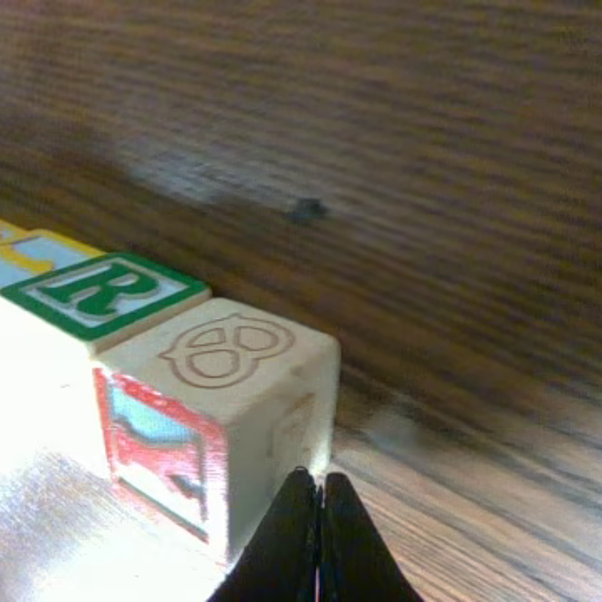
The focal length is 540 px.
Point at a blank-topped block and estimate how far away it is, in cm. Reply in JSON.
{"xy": [216, 387], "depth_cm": 8.4}
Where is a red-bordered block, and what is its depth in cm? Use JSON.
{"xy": [169, 469], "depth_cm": 8.8}
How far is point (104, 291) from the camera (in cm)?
10.7
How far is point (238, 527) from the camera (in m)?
0.09
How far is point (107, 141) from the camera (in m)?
0.11
